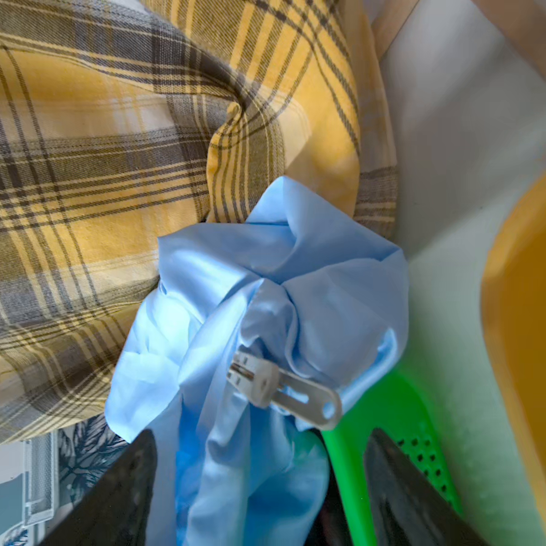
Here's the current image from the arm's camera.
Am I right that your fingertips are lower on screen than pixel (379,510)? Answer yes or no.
No.
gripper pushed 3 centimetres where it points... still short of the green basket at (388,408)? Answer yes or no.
yes
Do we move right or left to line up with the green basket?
The answer is right.
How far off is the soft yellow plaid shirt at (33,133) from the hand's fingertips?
Roughly 24.9 centimetres.
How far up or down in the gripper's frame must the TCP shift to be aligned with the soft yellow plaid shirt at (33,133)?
It's 7.1 centimetres up.
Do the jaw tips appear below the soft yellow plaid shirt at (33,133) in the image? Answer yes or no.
Yes.
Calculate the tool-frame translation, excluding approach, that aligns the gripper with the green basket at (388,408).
Shift 7.5 centimetres right and 5.9 centimetres down.
